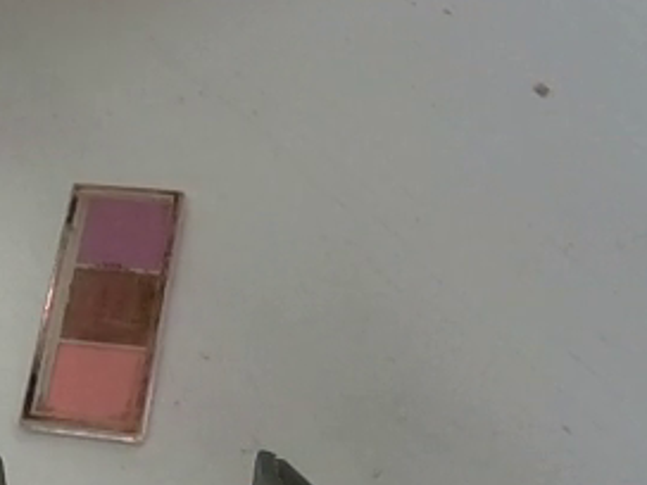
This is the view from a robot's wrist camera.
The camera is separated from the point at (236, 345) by 352 mm.
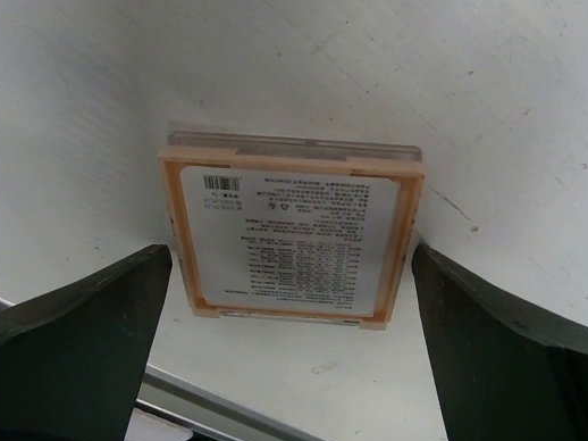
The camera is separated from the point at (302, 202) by 124 mm.
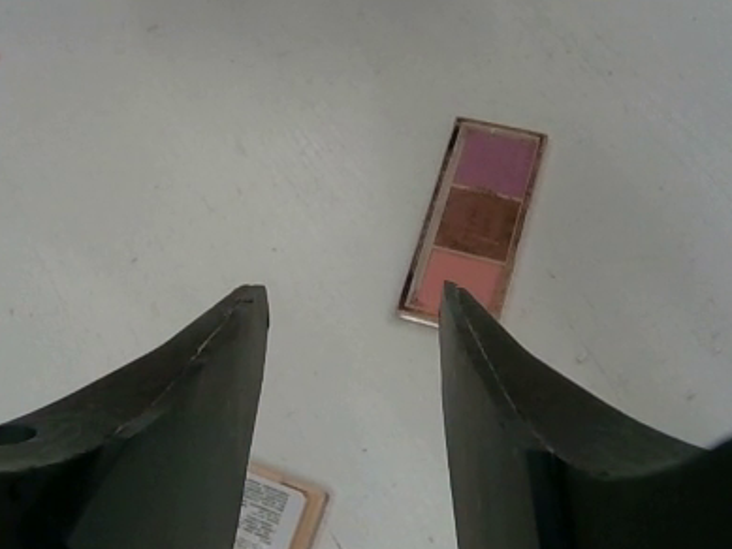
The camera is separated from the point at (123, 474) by 71 mm.
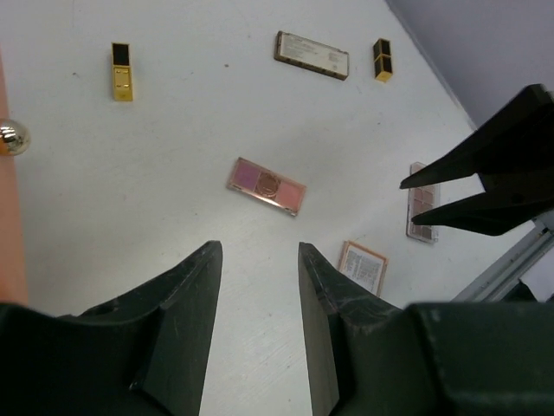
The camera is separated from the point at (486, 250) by 566 mm.
